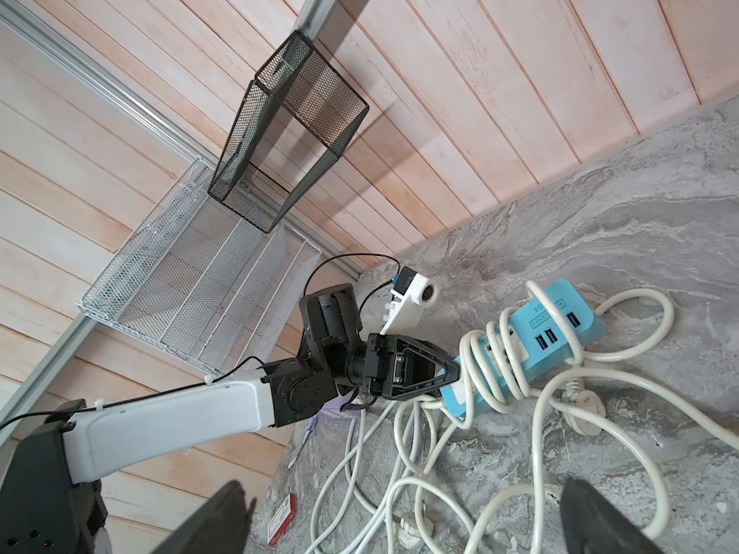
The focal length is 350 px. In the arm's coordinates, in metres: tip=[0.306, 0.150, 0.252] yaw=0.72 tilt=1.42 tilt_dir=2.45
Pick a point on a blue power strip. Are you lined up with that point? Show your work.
Blue power strip: pixel (538, 337)
Spot straight below the gripper: below the image
Offset right in the image ≈ -0.011 m
Offset up in the image ≈ 0.185 m
Image right, in the arm's axes = (cos(yaw), sin(yaw)) = (cos(0.72), sin(0.72)) = (0.752, 0.659)
Image up, in the arm's axes = (-sin(yaw), cos(yaw)) = (-0.659, 0.752)
Move = offset right × image right + offset up × image up = -0.011 × (0.752, 0.659) + 0.185 × (-0.659, 0.752) = (-0.130, 0.132) m
Goal = tip + move = (0.306, 0.150) + (-0.130, 0.132) = (0.176, 0.282) m
Length of the move = √((-0.130)² + 0.132²) = 0.185 m
Lined up (within 0.02 m)? 0.185 ≥ 0.02, so no
